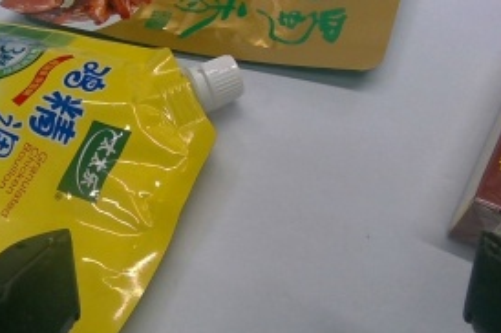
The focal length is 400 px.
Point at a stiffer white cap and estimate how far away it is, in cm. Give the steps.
Pixel: (216, 79)
Endpoints: (196, 91), (238, 70)
Apparent span = √((238 - 196)² + (91 - 70)²) = 47 px
True span ≈ 2.1 cm
Distance = focal length · true span / apparent span = 400 · 2.1 / 47 = 17.9 cm
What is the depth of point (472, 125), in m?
0.174
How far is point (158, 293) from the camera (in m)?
0.148
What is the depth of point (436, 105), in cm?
18.2
